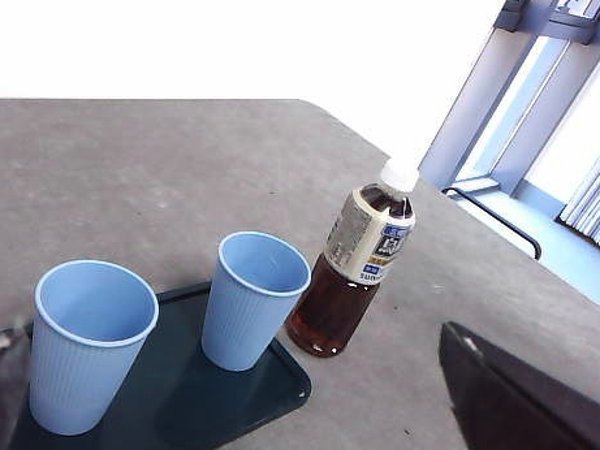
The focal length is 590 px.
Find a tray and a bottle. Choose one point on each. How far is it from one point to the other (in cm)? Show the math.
Tray: pixel (178, 407), depth ≈ 49.2 cm
Bottle: pixel (375, 220), depth ≈ 52.1 cm
Gap in the image plane ≈ 23.0 cm
Depth gap = 52.1 − 49.2 = 2.9 cm
Total distance = √(gap in the image plane² + depth gap²) = √(23.0² + 2.9²) = 23.2 cm
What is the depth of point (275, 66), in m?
1.192
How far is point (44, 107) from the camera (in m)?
0.860
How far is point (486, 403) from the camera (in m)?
0.101
